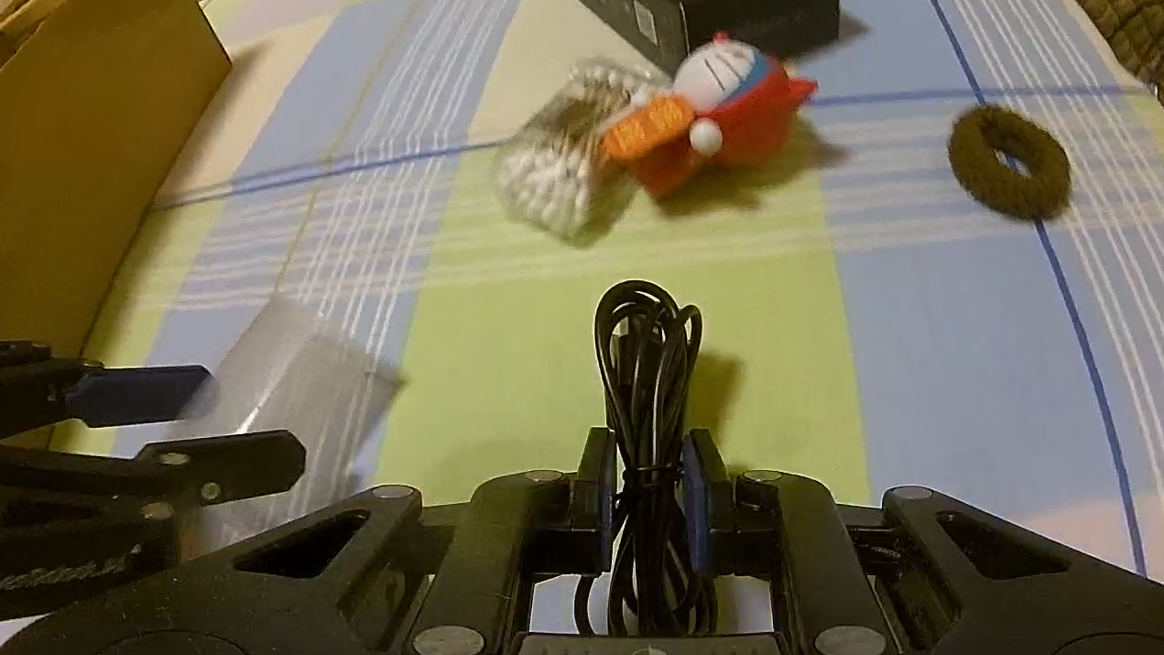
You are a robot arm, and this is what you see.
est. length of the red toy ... 6.3 cm
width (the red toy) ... 4.0 cm
